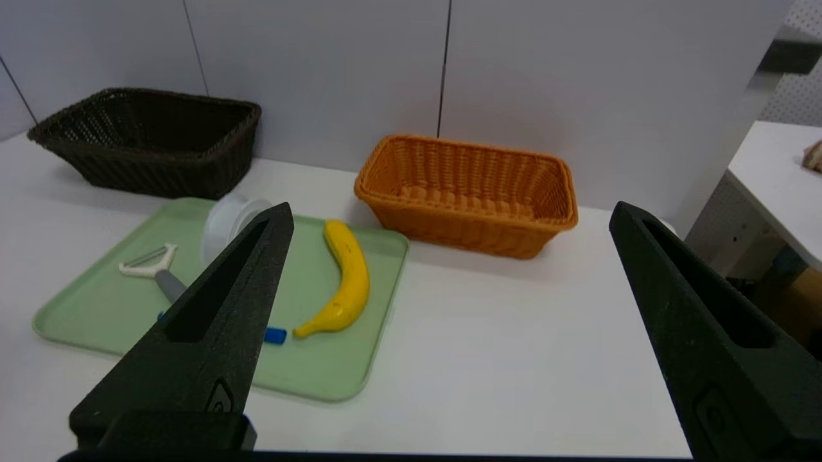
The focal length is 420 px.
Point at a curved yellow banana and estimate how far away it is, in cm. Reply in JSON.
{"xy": [341, 312], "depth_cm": 45.4}
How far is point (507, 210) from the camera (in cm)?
66.5
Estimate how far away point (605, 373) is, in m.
0.446
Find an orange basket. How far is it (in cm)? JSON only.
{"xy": [469, 196], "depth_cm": 69.3}
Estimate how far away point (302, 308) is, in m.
0.493
